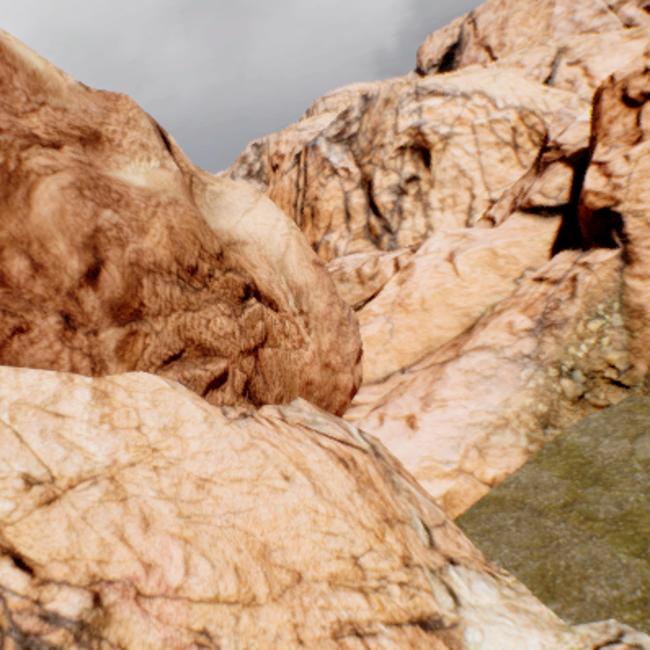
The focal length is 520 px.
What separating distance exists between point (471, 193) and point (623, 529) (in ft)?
75.3

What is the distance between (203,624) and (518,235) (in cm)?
1719

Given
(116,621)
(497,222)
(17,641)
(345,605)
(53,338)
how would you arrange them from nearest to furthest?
(17,641) < (116,621) < (345,605) < (53,338) < (497,222)

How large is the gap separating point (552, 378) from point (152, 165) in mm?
11252

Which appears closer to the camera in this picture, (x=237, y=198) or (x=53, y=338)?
(x=53, y=338)

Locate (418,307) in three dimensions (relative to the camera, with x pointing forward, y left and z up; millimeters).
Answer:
(18427, -3064, 638)

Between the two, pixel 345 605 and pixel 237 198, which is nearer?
pixel 345 605

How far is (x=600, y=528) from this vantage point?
406 inches

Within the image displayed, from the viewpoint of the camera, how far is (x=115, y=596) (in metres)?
5.41

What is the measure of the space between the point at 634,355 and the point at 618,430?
92.0 inches

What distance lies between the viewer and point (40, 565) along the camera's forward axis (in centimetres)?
527

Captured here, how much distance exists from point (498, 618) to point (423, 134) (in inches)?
1087

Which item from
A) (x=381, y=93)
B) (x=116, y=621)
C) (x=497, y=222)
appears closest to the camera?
(x=116, y=621)

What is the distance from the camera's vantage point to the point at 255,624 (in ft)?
20.1

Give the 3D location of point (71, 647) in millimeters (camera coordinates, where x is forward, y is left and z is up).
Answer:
(4760, 2393, -3017)

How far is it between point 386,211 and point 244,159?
2360 cm

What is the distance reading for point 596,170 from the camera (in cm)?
1627

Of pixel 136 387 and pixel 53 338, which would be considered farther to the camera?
pixel 136 387

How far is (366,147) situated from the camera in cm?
3335

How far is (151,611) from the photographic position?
561cm

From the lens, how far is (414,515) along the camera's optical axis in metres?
10.0

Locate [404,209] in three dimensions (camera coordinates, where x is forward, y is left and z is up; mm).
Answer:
(31073, -4413, 6777)

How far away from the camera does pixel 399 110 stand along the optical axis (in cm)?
3207
